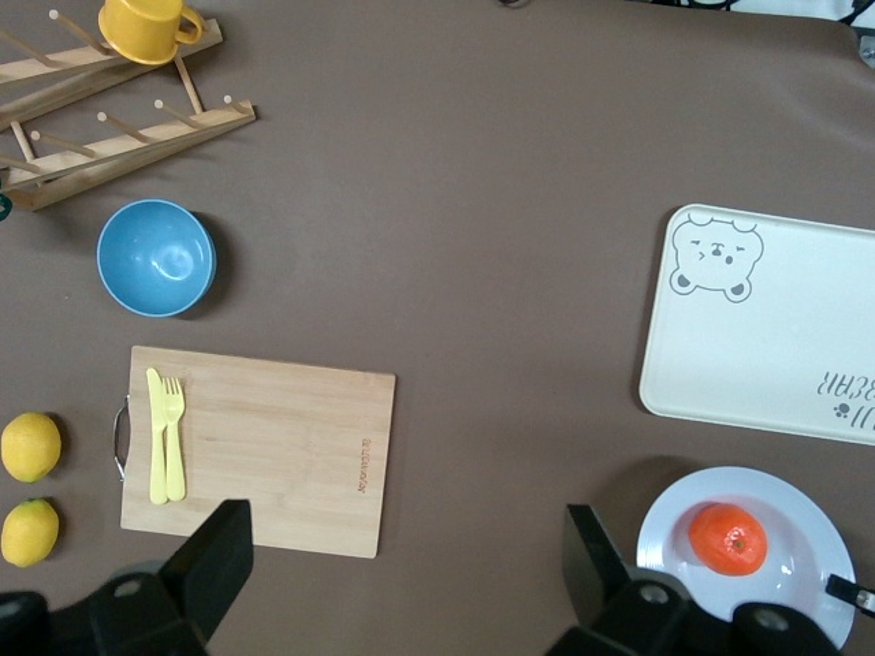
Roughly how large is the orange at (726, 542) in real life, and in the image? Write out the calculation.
Actual span ≈ 8.1 cm
Edge pixels: (705, 564), (752, 517)
Span in pixels = √((752 − 705)² + (564 − 517)²) = 66 px
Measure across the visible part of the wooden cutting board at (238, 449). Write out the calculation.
Actual span ≈ 32.5 cm
Edge pixels: (130, 437), (385, 467)
Span in pixels = √((385 − 130)² + (467 − 437)²) = 257 px
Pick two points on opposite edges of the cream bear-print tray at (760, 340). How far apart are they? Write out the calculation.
Actual span ≈ 26.8 cm
Edge pixels: (755, 428), (784, 217)
Span in pixels = √((784 − 755)² + (428 − 217)²) = 213 px
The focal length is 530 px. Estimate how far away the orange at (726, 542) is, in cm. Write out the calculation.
Distance from the camera = focal length × actual span / span in pixels = 530 × 8.1 / 66 = 65.0 cm
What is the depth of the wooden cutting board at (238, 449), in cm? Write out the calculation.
Distance from the camera = focal length × actual span / span in pixels = 530 × 32.5 / 257 = 67.0 cm
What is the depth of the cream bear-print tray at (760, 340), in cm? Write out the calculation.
Distance from the camera = focal length × actual span / span in pixels = 530 × 26.8 / 213 = 66.7 cm
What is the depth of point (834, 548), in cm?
66.0
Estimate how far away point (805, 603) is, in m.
0.68
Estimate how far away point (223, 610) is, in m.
0.13
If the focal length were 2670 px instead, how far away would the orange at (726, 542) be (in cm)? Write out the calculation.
Distance from the camera = focal length × actual span / span in pixels = 2670 × 8.1 / 66 = 327.7 cm
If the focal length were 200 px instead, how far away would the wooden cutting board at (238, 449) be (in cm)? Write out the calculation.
Distance from the camera = focal length × actual span / span in pixels = 200 × 32.5 / 257 = 25.3 cm
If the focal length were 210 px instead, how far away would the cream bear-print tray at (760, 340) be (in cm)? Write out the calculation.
Distance from the camera = focal length × actual span / span in pixels = 210 × 26.8 / 213 = 26.4 cm
